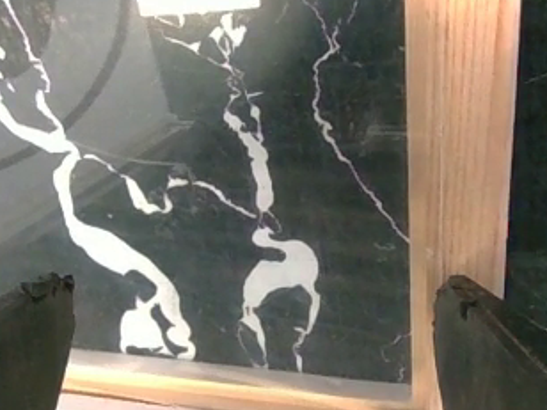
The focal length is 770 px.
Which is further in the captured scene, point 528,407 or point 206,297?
point 206,297

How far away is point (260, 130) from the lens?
0.548 ft

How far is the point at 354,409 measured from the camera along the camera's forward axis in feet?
0.629

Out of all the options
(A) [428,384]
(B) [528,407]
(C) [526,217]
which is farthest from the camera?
(A) [428,384]

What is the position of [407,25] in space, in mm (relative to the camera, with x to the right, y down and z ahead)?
(25, -34, 145)

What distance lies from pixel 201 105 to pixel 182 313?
0.204 feet

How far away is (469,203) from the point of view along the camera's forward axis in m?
0.149

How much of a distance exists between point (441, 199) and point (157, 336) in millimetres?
94

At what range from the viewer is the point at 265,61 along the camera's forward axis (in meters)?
0.158

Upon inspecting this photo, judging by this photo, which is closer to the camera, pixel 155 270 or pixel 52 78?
pixel 52 78

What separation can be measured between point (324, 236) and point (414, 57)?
0.162 ft

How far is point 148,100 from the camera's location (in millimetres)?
170

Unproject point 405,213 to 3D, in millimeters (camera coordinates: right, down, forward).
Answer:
(29, 2, 169)

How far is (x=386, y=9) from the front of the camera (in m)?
0.146

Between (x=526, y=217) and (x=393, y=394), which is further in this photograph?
(x=393, y=394)

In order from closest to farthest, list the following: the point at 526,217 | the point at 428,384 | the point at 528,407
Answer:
the point at 528,407 → the point at 526,217 → the point at 428,384

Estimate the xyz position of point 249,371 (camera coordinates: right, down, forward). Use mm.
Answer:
(-6, 44, 204)

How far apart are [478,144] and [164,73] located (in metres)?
0.068

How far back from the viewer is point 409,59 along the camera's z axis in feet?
0.487

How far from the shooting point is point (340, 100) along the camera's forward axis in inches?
6.23

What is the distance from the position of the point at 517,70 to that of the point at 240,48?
0.055 metres

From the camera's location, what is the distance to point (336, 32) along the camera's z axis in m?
0.151
